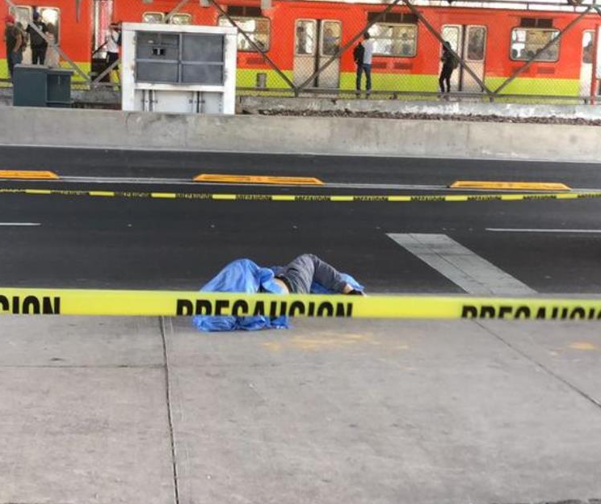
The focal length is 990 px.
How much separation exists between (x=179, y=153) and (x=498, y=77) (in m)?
13.1

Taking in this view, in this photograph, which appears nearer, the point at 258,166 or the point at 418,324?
the point at 418,324

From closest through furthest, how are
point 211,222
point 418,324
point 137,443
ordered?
point 137,443
point 418,324
point 211,222

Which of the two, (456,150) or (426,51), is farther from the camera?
(426,51)

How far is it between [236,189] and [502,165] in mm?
6641

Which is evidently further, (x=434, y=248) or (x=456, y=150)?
(x=456, y=150)

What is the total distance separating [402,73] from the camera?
28210 millimetres

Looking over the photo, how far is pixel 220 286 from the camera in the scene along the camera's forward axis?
22.6 feet

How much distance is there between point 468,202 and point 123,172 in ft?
18.4

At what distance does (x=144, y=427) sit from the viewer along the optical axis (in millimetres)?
5047

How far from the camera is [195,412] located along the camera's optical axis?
531cm

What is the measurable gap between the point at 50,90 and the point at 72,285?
1217 cm

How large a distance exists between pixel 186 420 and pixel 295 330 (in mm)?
1989

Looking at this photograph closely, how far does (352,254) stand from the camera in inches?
406

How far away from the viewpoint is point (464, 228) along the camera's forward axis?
12.0 meters

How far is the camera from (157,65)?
64.7 feet

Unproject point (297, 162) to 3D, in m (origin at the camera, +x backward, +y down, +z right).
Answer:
(-18.32, -1.65, -0.05)

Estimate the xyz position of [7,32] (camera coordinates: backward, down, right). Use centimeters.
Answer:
(-2411, -539, -719)

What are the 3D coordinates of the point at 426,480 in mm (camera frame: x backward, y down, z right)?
(-4573, 1044, 574)

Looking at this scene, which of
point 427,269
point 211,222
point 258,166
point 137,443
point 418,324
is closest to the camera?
point 137,443

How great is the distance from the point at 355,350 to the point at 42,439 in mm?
2426

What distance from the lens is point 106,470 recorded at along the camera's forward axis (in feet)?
14.7

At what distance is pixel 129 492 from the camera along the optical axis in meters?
4.29
